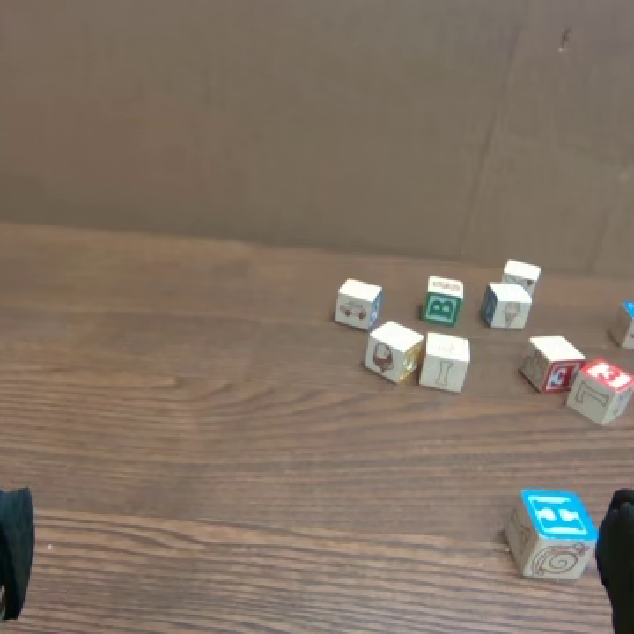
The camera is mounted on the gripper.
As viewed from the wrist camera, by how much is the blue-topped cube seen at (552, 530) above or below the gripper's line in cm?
14 down
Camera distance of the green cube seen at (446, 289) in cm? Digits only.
50
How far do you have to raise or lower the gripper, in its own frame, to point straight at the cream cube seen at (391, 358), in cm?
14 down
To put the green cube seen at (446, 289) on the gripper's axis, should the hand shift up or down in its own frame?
down
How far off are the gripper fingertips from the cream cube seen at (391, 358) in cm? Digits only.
33
